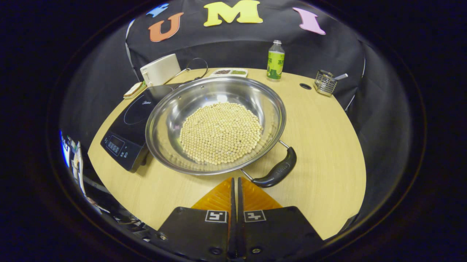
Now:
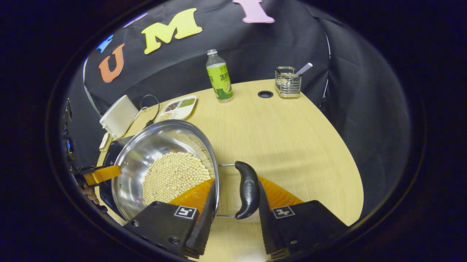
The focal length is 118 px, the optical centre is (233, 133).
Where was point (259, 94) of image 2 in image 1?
[300, 84]
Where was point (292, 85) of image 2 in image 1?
[328, 85]
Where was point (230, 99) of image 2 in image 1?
[278, 80]
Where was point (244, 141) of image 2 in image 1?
[289, 110]
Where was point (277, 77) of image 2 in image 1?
[318, 77]
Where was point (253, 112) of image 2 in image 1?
[296, 95]
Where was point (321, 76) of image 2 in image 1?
[350, 90]
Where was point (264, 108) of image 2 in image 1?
[303, 95]
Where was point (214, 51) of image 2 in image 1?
[279, 42]
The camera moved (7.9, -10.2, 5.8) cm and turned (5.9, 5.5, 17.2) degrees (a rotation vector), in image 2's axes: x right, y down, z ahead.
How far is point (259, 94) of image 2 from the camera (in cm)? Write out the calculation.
Same point in image 1: (300, 84)
Lens distortion: too large to triangulate
Estimated depth ≈ 40.4 cm
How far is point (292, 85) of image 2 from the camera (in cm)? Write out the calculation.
Same point in image 1: (328, 85)
Lens distortion: too large to triangulate
Estimated depth ≈ 31.8 cm
